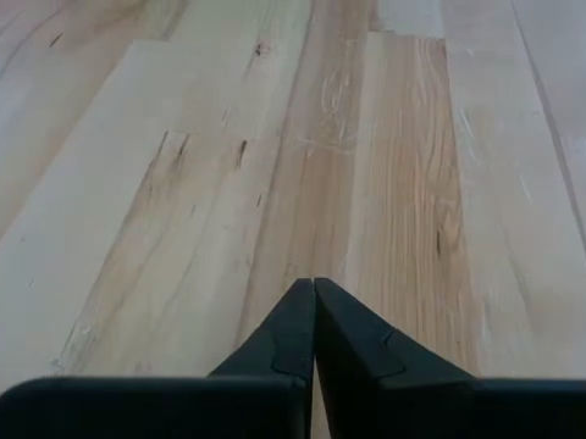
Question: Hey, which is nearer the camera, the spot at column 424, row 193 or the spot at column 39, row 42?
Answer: The spot at column 424, row 193

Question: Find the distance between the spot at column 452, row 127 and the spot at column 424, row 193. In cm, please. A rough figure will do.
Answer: 4 cm

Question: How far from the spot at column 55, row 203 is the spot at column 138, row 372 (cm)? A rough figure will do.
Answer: 8 cm

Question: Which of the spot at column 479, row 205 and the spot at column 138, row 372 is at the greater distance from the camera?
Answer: The spot at column 479, row 205

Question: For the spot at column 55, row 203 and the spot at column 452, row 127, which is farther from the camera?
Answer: The spot at column 452, row 127

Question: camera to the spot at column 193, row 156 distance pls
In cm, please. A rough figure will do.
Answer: 17 cm

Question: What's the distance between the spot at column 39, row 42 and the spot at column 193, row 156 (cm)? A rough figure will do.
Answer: 14 cm

